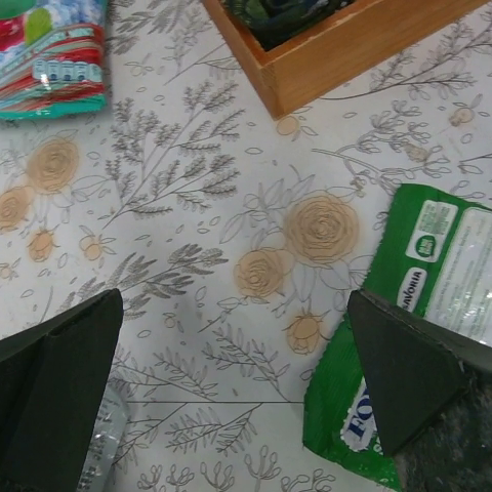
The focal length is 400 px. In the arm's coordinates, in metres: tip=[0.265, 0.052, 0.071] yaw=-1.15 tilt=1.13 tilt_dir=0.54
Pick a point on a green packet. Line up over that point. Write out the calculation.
Green packet: pixel (453, 260)
Going straight down, the gripper lands at: (268, 315)
Error right in the image: about 0.088 m
Error up in the image: about 0.020 m
Image right, in the arm's axes = (cos(yaw), sin(yaw)) = (cos(-1.15), sin(-1.15)) = (0.408, -0.913)
Image up, in the arm's axes = (-sin(yaw), cos(yaw)) = (0.913, 0.408)
Move = error right * image right + error up * image up = 0.088 * (0.408, -0.913) + 0.020 * (0.913, 0.408) = (0.054, -0.072) m
Goal = tip + move = (0.265, 0.052) + (0.054, -0.072) = (0.319, -0.020) m
Length of the move = sqrt(0.054^2 + (-0.072)^2) = 0.090 m
Lined up to begin with (within 0.02 m)? 0.090 >= 0.02, so no
